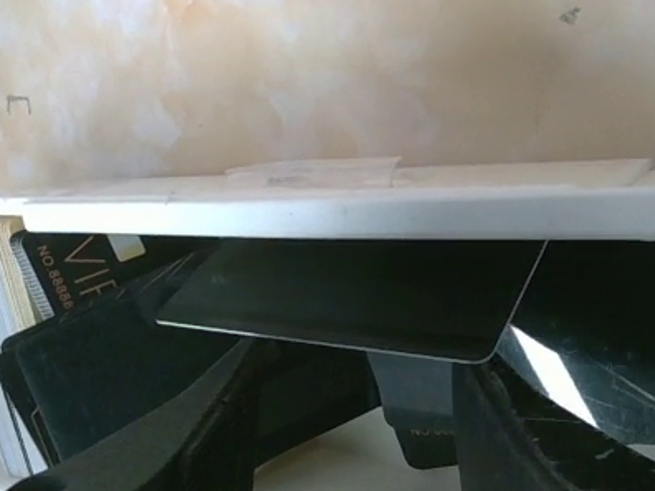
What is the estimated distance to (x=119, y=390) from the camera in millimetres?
168

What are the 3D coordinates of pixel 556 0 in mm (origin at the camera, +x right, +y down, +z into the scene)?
(49, -53, 152)

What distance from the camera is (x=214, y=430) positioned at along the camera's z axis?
9.6 centimetres

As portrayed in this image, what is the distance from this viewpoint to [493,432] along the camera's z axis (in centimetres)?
9.8

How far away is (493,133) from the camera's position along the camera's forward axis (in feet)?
0.549

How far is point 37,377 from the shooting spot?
0.544 ft

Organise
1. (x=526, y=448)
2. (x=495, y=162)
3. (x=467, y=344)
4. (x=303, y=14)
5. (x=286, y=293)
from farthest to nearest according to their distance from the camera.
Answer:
(x=303, y=14)
(x=495, y=162)
(x=286, y=293)
(x=467, y=344)
(x=526, y=448)

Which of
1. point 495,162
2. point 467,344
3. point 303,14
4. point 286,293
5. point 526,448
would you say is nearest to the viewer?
point 526,448

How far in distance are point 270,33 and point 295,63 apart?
0.45 inches

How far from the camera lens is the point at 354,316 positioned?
0.127m

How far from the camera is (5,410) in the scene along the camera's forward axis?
220 millimetres

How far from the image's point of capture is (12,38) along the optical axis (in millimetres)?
267

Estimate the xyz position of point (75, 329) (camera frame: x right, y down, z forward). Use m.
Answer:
(-0.058, 0.020, 0.168)

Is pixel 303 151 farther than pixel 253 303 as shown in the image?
Yes

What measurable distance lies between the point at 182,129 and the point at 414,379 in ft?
0.380

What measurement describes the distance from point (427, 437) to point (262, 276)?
0.059 metres

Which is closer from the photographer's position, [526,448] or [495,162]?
[526,448]

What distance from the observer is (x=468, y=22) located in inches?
6.47

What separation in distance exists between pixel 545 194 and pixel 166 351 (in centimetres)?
10.6

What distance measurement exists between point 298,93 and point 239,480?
0.115 m

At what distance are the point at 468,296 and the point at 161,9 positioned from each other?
0.483ft

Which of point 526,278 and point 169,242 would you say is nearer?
point 526,278

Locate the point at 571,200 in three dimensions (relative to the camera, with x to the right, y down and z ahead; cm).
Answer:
(3.2, -0.6, 9.1)
